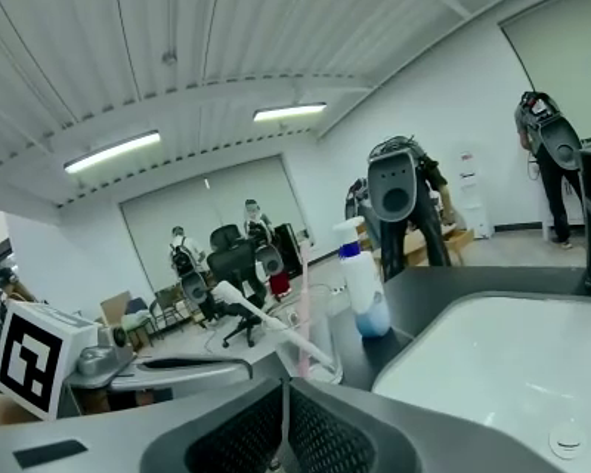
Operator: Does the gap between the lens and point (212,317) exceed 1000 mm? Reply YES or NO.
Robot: YES
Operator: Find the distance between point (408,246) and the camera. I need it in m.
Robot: about 1.837 m
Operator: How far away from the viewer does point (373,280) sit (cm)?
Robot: about 28.9 cm
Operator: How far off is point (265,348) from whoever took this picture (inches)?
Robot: about 74.1 in
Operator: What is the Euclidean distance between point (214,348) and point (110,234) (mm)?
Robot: about 2951 mm
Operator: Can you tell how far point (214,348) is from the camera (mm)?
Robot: about 2182 mm
